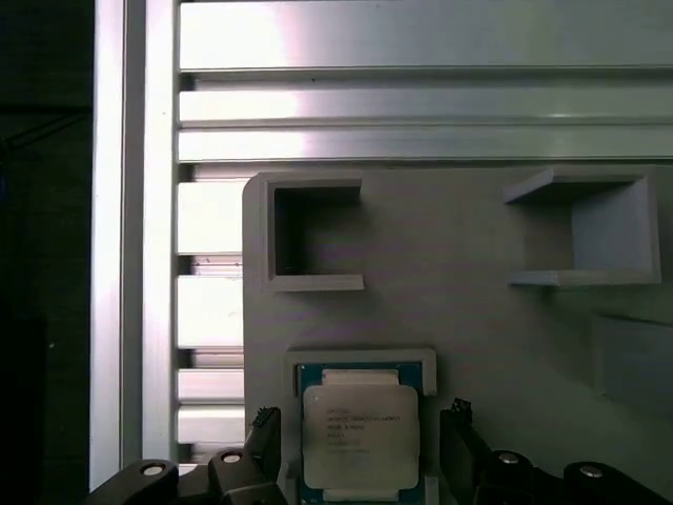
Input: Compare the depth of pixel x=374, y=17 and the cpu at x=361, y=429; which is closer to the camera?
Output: The cpu at x=361, y=429
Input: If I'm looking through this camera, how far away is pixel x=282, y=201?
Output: 14.6 cm
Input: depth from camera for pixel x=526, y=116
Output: 17.8 cm
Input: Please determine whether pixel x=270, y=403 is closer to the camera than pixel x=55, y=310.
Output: Yes
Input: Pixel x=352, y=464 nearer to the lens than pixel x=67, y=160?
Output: Yes
